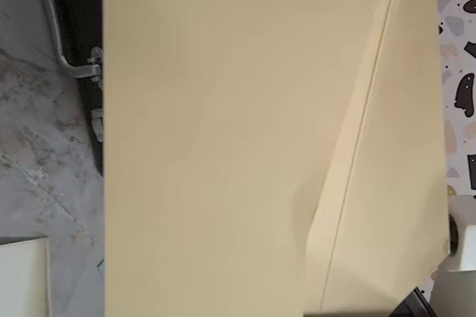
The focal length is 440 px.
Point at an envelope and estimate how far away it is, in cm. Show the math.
Pixel: (275, 124)
Endpoints: (106, 174), (444, 171)
Span in pixels = √((444 - 106)² + (174 - 171)²) = 338 px
Actual span ≈ 14.8 cm
Distance = focal length × actual span / span in pixels = 440 × 14.8 / 338 = 19.3 cm
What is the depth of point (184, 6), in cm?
16.2
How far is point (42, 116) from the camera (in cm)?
37.0
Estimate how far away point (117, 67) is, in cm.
16.3
